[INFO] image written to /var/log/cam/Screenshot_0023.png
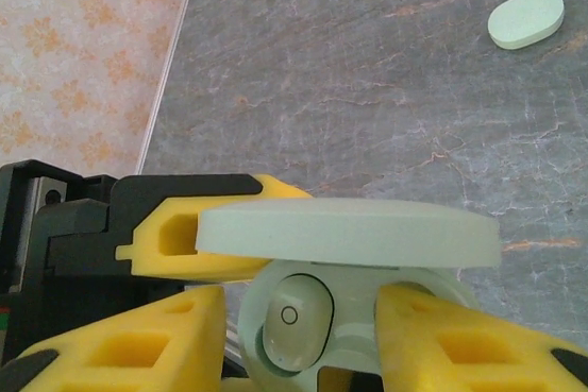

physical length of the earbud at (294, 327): 2.2cm
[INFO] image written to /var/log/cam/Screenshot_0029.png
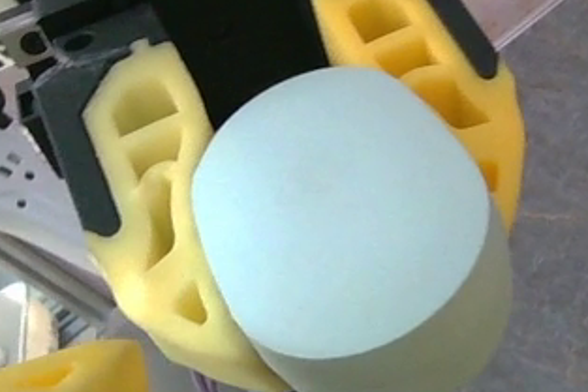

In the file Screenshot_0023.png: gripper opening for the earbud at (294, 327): 1.5cm
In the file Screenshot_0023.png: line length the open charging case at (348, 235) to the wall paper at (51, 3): 67.8cm
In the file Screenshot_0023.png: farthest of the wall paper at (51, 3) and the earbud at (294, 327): the wall paper
